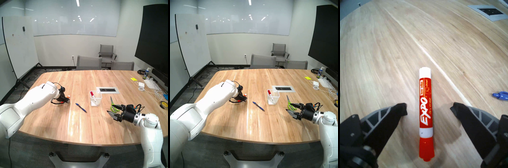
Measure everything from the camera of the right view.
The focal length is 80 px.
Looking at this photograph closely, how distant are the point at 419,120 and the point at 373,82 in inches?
3.95

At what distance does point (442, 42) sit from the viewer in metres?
0.163

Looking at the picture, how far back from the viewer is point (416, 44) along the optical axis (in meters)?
0.164

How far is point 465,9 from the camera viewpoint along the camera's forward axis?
9.02 inches

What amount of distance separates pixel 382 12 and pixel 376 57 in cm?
22.0

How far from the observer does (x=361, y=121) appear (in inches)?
2.57

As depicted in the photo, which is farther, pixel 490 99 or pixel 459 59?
pixel 459 59

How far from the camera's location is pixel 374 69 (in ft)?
0.481

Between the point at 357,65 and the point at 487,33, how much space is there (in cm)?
31.4

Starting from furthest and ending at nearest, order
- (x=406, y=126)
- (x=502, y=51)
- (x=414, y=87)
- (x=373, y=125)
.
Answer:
1. (x=502, y=51)
2. (x=414, y=87)
3. (x=406, y=126)
4. (x=373, y=125)

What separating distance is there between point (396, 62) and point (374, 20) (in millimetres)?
203

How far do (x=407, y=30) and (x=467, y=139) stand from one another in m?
0.239

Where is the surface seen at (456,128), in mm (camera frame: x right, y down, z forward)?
(44, 60, 104)

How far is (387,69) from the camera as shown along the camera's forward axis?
0.145m

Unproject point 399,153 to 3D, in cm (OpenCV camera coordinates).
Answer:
(-3.3, 9.1, 9.6)

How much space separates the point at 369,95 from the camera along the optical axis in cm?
12.8

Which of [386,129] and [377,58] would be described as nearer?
[386,129]

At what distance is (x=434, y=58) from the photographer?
0.149 metres

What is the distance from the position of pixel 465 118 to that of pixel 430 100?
4.7 cm

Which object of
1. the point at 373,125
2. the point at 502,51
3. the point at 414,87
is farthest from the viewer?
the point at 502,51

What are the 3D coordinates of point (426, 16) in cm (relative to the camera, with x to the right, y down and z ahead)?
(0.6, -18.9, 20.7)

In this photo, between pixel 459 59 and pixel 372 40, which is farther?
pixel 372 40

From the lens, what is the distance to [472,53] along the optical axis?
14.9cm
